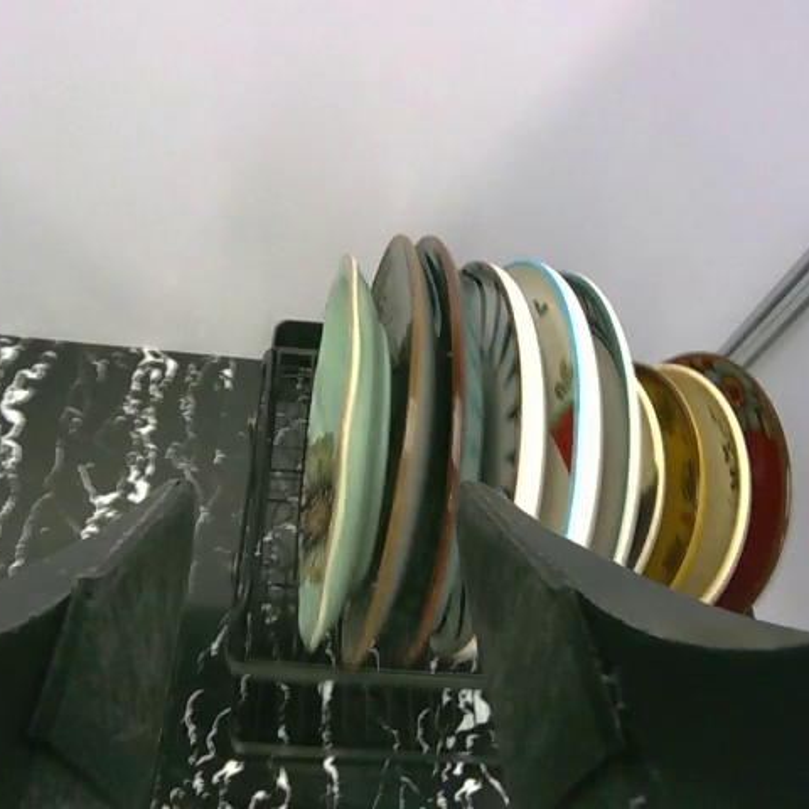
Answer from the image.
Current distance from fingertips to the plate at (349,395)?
11.8 cm
